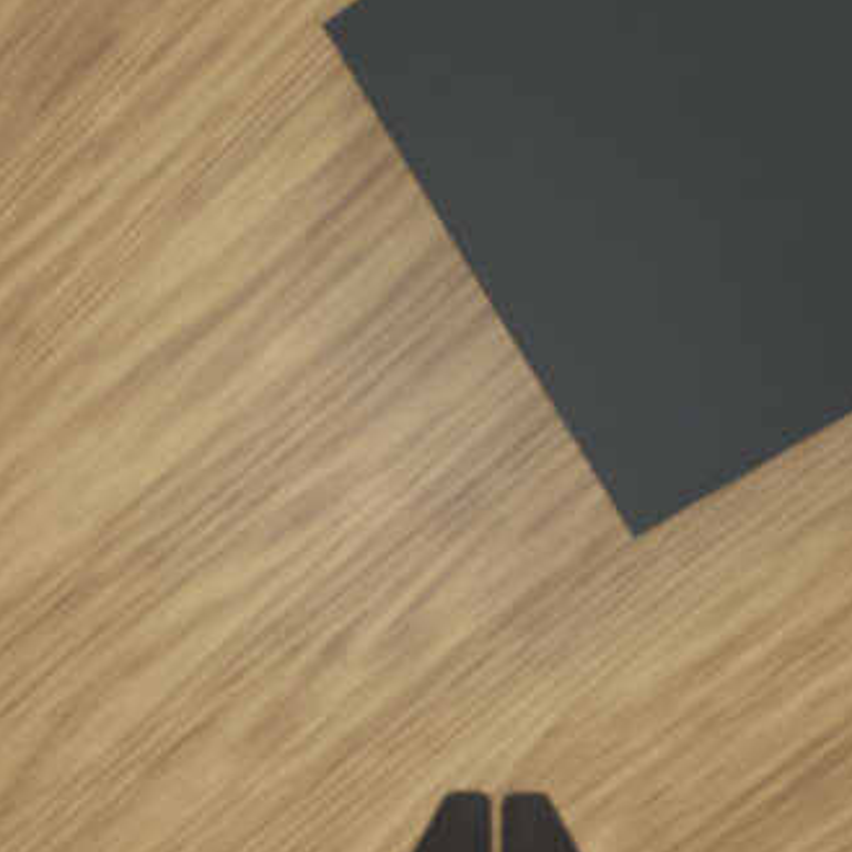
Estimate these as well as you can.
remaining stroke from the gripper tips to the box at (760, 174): 24.9 cm
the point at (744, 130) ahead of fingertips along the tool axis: 24.9 cm
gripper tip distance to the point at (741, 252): 26.3 cm
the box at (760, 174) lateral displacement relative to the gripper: 7.4 cm to the right
